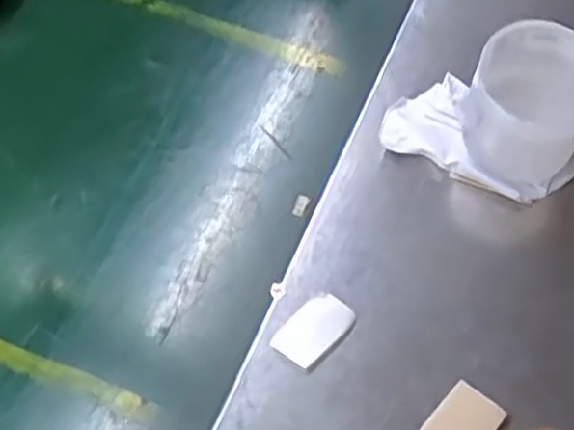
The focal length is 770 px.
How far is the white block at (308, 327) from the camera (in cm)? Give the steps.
Opposite edges: (342, 301), (286, 359)
Actual size ≈ 5.8 cm
Size in pixels = sqrt((342 - 286)^2 + (359 - 301)^2) = 81 px
Depth = focal length * actual size / size in pixels = 770 * 5.8 / 81 = 55.1 cm
